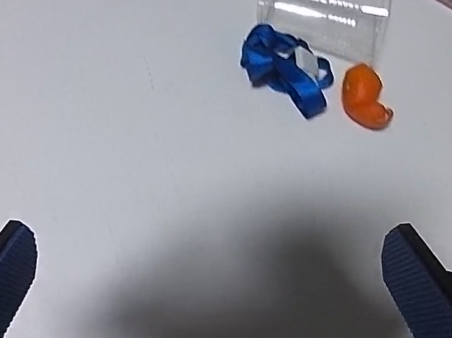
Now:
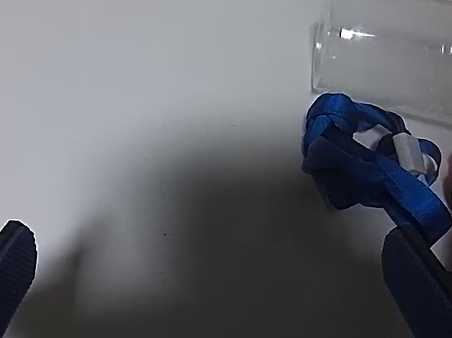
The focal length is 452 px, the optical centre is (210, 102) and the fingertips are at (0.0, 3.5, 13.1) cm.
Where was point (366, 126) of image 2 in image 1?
[284, 46]
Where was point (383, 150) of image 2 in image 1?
[287, 57]
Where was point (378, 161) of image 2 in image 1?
[283, 61]
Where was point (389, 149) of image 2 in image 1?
[291, 56]
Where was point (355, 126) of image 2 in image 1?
[276, 45]
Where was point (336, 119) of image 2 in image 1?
[263, 39]
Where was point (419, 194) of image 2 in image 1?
[306, 83]
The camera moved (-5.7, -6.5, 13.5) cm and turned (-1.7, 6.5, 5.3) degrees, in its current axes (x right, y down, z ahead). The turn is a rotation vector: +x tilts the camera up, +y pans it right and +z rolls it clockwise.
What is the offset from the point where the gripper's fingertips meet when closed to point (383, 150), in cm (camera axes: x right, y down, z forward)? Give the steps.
Same point in image 1: (287, 57)
Lens distortion: large, but it has little effect on this depth
Corrected for the turn = (287, 57) rotated by (1.7, -6.5, -5.3) degrees = (230, 40)
Parallax in x = 230 - 383 = -153 px
Pixels from centre = 230 - 210 = 20 px
Depth = (focal length * move right - pixels from centre * move ahead) / parallax = (452 * (-5.7) - 20 * 13.5) / (-153) = (-2576.4 - 270) / (-153) = -2846.4 / (-153) = 18.6 cm
Right of the camera: about 7.6 cm
Down from the camera: about 2.1 cm
From the fingertips = (right, down, depth) - fingertips = (7.6, 2.1, 18.6) - (0.0, 3.5, 13.1) = (7.6, -1.4, 5.5) cm
Between the fingers? no
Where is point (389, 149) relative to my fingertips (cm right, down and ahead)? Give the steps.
Same point in image 1: (291, 56)
Lens distortion: large, but it has little effect on this depth
Corrected for the turn = (291, 56) rotated by (1.7, -6.5, -5.3) degrees = (234, 38)
Parallax in x = 234 - 389 = -155 px
Pixels from centre = 234 - 210 = 24 px
Depth = (focal length * move right - pixels from centre * move ahead) / parallax = (452 * (-5.7) - 24 * 13.5) / (-155) = (-2576.4 - 324) / (-155) = -2900.4 / (-155) = 18.7 cm
Right of the camera: about 7.9 cm
Down from the camera: about 2.1 cm
From the fingertips = (right, down, depth) - fingertips = (7.9, 2.1, 18.7) - (0.0, 3.5, 13.1) = (7.9, -1.4, 5.6) cm
Between the fingers? no
